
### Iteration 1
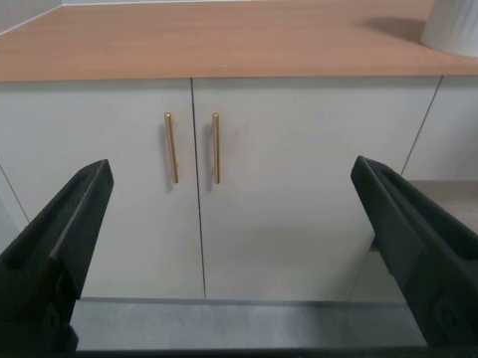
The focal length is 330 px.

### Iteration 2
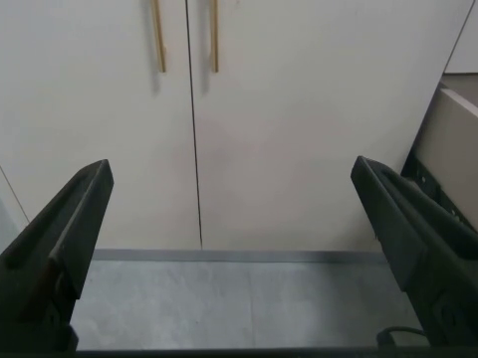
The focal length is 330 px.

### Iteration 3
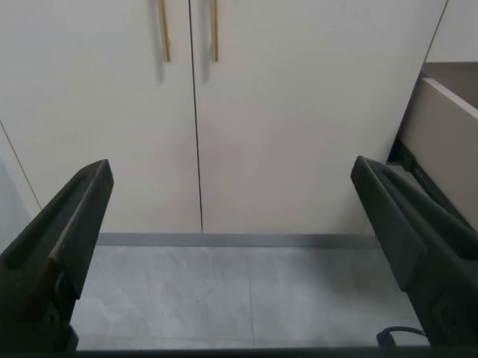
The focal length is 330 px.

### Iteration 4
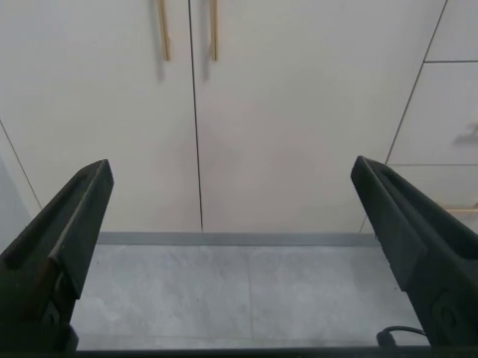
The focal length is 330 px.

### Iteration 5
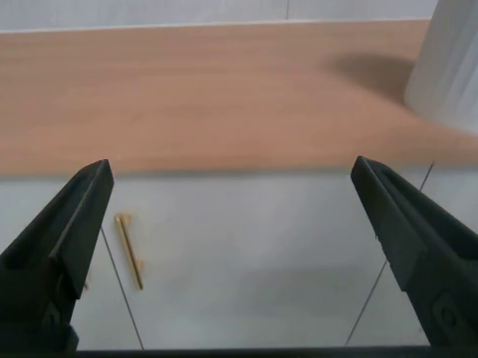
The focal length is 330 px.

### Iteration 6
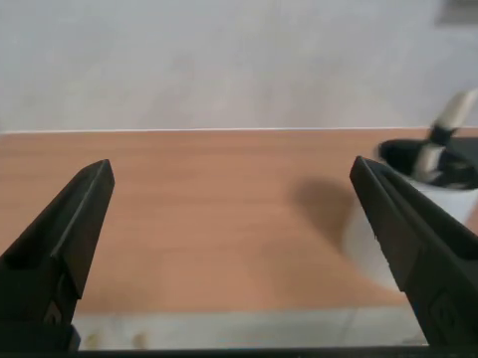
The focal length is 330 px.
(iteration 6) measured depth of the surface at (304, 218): 66 cm
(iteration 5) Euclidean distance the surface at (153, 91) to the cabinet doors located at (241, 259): 28 cm
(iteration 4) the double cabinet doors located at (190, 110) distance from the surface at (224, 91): 8 cm
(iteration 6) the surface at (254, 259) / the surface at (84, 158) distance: 50 cm
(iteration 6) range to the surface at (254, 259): 56 cm
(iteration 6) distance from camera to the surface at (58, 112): 87 cm
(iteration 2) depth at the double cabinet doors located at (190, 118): 58 cm
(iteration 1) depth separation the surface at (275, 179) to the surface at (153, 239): 10 cm
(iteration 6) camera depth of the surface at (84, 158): 77 cm
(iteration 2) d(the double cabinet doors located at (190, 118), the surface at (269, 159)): 17 cm
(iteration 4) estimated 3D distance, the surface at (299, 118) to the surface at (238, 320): 52 cm
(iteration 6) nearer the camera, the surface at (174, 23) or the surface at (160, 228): the surface at (160, 228)
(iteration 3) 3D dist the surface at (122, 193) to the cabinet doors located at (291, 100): 44 cm
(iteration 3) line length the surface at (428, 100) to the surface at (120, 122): 59 cm
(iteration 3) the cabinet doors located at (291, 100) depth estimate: 63 cm
